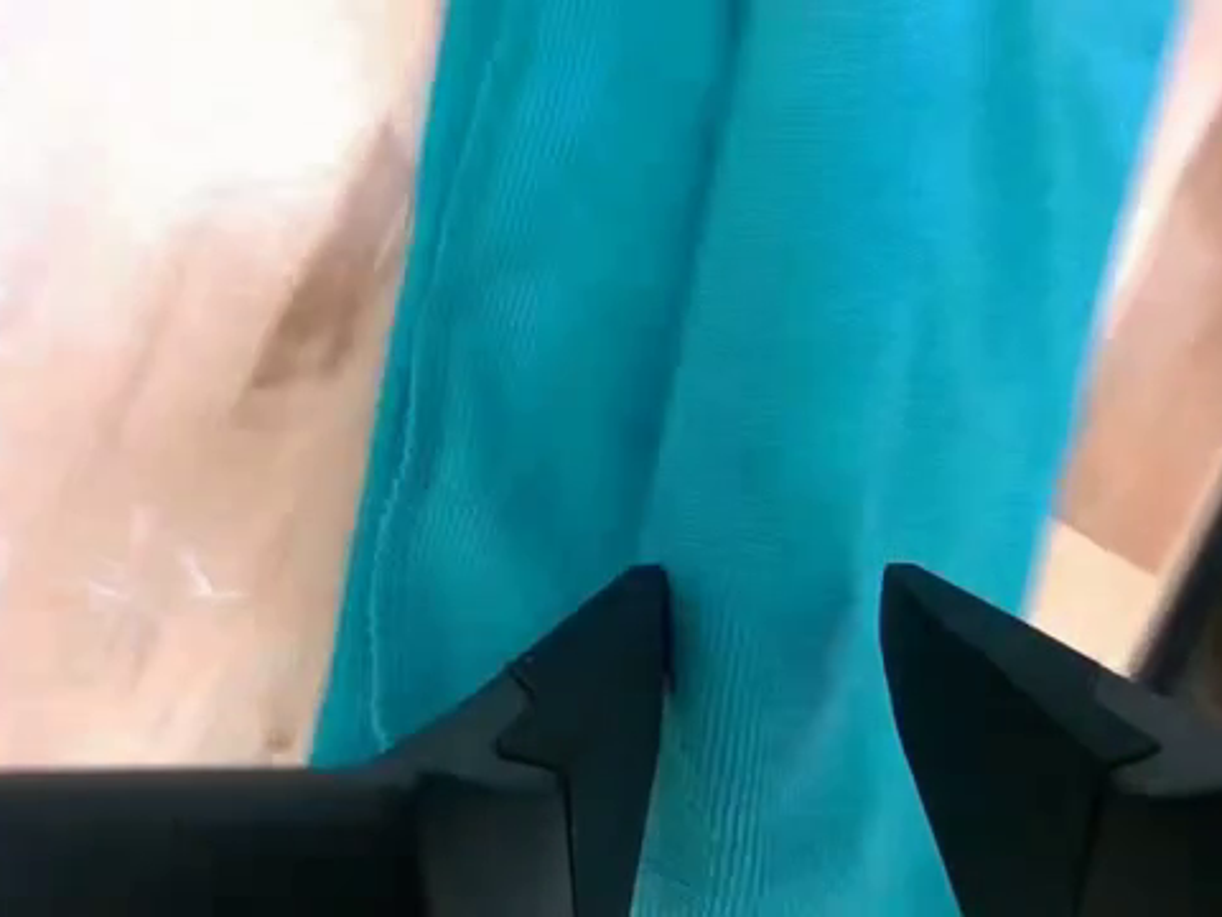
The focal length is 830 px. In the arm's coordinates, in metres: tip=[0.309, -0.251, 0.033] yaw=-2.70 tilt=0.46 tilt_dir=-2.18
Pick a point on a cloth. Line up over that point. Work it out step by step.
Cloth: at (854, 304)
Going straight down, the gripper lands at: (773, 606)
Error right in the picture ≈ 0.015 m
Error up in the picture ≈ 0.041 m
Picture right, in the arm's axes = (cos(yaw), sin(yaw)) = (cos(-2.70), sin(-2.70)) = (-0.904, -0.427)
Picture up, in the arm's axes = (-sin(yaw), cos(yaw)) = (0.427, -0.904)
Move = error right × picture right + error up × picture up = 0.015 × (-0.904, -0.427) + 0.041 × (0.427, -0.904) = (0.004, -0.043) m
Goal = tip + move = (0.309, -0.251) + (0.004, -0.043) = (0.313, -0.294) m
Distance to move = √(0.004² + (-0.043)²) = 0.043 m
Lined up already (within 0.02 m)? 0.043 ≥ 0.02, so no
